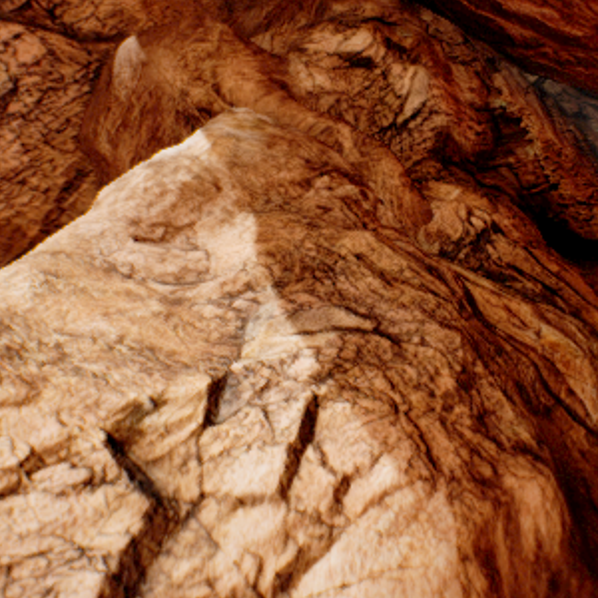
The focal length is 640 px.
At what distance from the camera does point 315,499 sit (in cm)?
598

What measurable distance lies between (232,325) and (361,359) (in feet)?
5.28

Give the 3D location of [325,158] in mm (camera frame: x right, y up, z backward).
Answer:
(498, 2463, -10876)

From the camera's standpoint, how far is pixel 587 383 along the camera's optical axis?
27.0ft

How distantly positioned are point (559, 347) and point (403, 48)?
7.69 meters

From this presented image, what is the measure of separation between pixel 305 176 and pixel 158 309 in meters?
3.61

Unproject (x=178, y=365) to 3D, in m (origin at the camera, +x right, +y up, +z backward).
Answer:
(-1.24, -0.66, -7.42)

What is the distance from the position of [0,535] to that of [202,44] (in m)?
9.36

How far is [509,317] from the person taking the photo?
362 inches

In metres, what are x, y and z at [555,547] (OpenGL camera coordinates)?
(2.40, -2.26, -6.03)

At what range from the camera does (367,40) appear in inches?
503

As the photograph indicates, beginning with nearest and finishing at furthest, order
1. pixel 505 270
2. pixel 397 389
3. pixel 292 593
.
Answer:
pixel 292 593
pixel 397 389
pixel 505 270

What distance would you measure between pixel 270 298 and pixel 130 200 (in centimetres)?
326

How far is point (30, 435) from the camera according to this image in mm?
6973

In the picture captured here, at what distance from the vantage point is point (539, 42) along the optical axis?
12407 mm

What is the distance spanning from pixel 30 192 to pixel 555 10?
11.3 m

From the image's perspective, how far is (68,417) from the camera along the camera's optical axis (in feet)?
23.3

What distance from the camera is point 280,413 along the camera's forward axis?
6560mm

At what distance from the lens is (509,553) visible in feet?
19.4

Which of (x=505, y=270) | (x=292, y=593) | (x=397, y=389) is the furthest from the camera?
(x=505, y=270)

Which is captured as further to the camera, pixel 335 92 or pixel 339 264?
pixel 335 92

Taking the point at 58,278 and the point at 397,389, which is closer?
the point at 397,389

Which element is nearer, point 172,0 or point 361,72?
point 361,72
